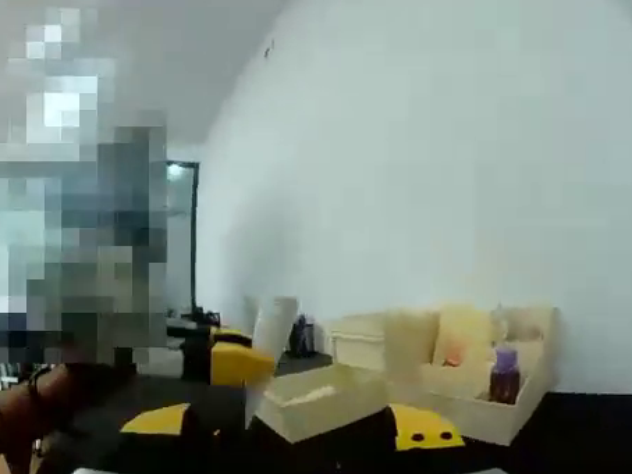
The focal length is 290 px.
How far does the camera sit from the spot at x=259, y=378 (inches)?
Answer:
I'd say 7.0 inches.
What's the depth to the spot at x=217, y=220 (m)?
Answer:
I'd estimate 1.993 metres.
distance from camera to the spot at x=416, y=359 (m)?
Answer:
Close to 0.445 metres.
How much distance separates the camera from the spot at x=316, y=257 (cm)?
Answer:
That's 95.4 centimetres.
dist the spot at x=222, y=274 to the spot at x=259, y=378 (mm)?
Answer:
About 1779 millimetres, straight-line.
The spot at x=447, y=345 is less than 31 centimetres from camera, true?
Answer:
no
